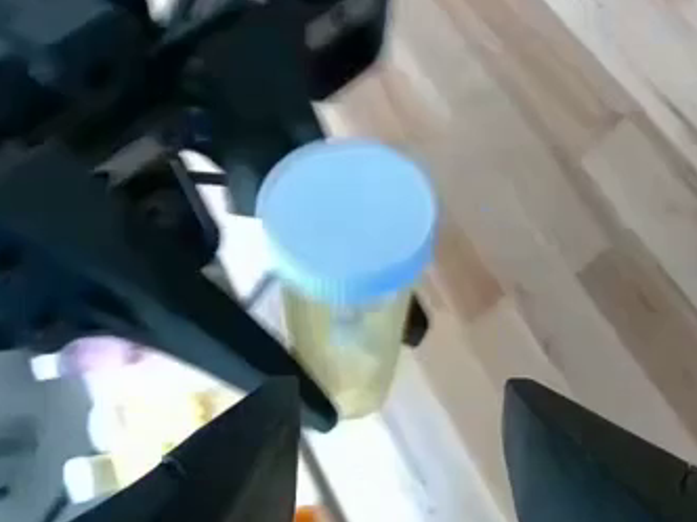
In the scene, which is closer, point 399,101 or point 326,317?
point 326,317

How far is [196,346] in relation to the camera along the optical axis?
130 millimetres

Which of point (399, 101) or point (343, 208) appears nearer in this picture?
point (343, 208)

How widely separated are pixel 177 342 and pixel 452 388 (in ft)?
1.16

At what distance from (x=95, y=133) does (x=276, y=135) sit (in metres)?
0.04

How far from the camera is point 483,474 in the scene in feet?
1.46

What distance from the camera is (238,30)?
14.9cm

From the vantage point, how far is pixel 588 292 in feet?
1.28

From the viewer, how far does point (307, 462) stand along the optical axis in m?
0.35

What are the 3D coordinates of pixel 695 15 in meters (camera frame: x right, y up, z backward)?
(0.176, 0.124, -0.348)

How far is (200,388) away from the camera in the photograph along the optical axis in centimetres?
41.4

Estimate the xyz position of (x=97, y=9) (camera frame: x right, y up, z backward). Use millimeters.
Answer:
(-50, 50, -137)

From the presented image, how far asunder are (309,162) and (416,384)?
15.46 inches

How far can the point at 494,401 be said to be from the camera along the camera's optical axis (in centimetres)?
43.8

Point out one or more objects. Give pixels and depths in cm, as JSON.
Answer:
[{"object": "bottle", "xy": [351, 319], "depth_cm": 10.9}]

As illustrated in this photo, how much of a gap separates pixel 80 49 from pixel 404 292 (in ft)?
0.27

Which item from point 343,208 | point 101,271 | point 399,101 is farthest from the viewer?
point 399,101

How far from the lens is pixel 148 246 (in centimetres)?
12.7
